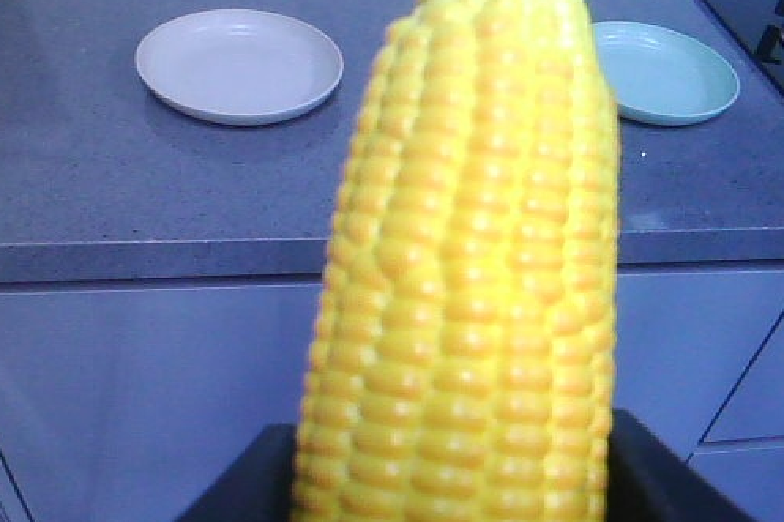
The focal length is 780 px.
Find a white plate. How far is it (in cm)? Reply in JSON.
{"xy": [223, 65], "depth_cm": 79.3}
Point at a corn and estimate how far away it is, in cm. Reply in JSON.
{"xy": [450, 462], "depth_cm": 9.1}
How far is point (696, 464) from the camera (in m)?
0.989
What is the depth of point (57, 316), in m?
0.642
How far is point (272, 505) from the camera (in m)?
0.094
